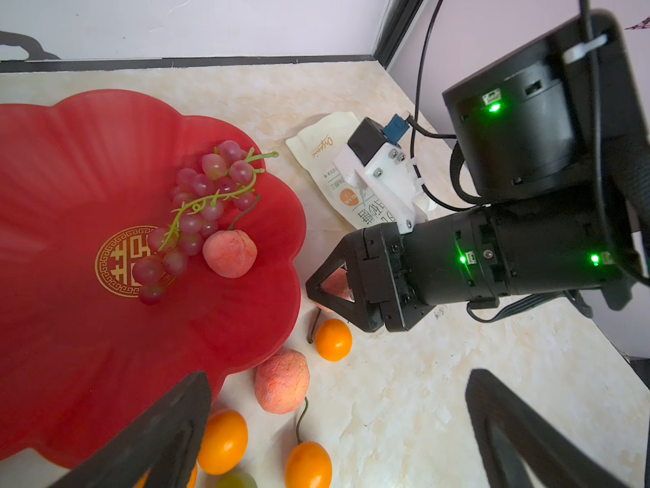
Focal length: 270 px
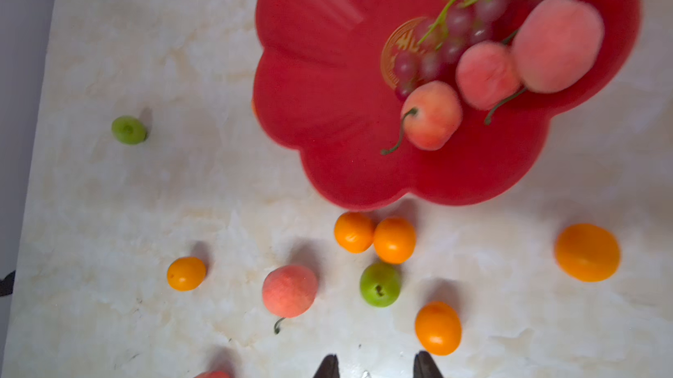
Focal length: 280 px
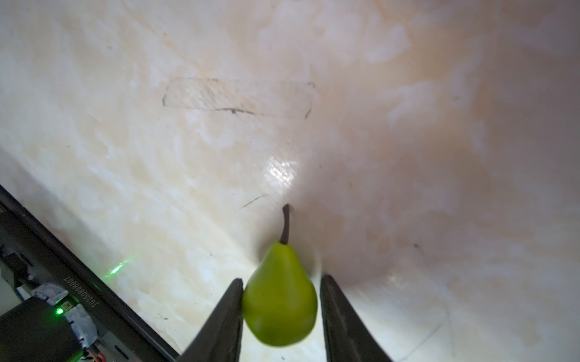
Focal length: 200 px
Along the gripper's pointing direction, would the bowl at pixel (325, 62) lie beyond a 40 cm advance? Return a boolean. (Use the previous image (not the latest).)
False
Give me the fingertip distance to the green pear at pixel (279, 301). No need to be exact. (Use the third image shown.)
~2 cm
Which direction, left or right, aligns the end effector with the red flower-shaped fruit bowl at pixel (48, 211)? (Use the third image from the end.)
Left
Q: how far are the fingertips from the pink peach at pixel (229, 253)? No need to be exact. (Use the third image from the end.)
~15 cm
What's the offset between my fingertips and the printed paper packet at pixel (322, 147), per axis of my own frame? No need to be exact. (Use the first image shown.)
1 cm left; 2 cm up; 29 cm forward
